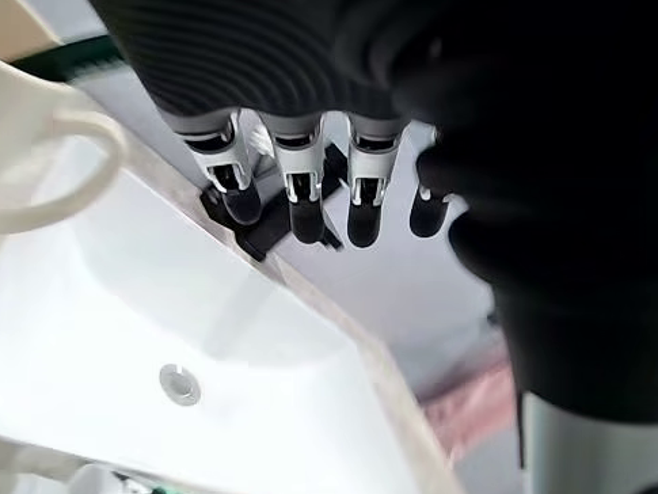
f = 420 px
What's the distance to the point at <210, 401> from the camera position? 45.2 cm
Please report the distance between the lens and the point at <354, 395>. 55.1 cm
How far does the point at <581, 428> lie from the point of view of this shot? 7.3 cm
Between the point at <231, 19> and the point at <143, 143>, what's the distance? 45.6 cm
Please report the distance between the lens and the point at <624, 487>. 7.4 cm
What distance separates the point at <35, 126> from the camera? 17.6 cm
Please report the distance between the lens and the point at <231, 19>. 7.4 cm
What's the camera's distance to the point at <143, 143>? 48.4 cm
